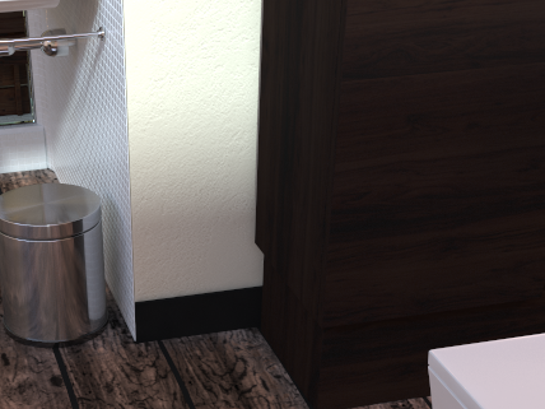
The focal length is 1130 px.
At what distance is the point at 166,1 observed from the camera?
1.98 m

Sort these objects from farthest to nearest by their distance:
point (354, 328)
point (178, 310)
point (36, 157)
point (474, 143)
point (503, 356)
point (36, 157)
point (178, 310)
point (354, 328)
point (474, 143)
point (503, 356)

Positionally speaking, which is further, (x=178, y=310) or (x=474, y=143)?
(x=178, y=310)

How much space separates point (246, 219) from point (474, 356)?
128cm

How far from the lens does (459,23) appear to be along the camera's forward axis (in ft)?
5.74

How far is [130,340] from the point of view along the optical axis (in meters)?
2.27

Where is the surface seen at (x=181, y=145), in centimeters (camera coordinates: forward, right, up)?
(211, -17, 11)

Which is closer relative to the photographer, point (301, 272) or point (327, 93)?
point (327, 93)

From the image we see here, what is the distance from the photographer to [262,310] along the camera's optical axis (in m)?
2.29

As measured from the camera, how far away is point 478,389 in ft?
3.03

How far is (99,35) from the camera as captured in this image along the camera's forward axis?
6.95 feet

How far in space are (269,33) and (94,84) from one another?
461mm

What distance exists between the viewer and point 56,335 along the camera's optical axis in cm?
223

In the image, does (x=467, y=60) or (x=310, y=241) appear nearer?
(x=467, y=60)

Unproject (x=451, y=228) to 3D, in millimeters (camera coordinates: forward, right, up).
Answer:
(1920, 293, -43)

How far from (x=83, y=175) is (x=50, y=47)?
1.09 ft

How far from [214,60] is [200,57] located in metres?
0.03

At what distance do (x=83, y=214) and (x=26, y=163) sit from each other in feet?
3.31

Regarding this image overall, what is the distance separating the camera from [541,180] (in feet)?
6.34

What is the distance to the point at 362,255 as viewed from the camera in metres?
1.89

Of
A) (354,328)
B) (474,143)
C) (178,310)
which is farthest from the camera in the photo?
(178,310)

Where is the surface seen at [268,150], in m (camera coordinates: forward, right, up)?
(2.09, -0.01, 0.10)

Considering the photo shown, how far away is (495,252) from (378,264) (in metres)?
0.21
